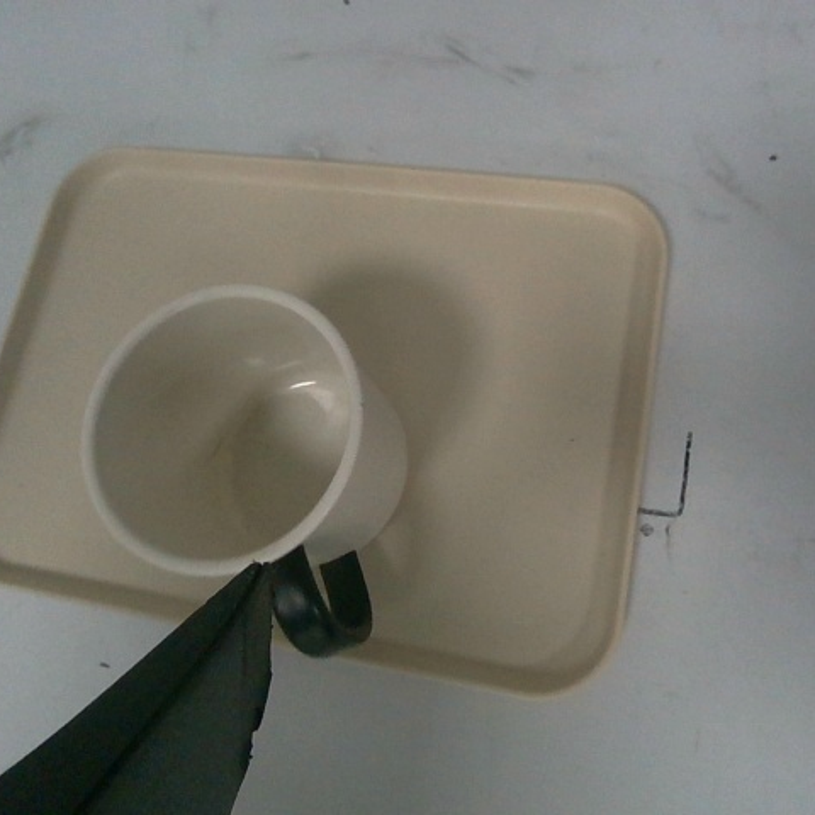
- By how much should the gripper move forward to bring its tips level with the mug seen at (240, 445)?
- 0.180 metres.
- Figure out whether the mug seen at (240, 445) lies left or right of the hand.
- Left.
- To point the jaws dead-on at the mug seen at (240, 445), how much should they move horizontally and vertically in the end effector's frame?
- 0.110 metres to the left, 0.094 metres down.
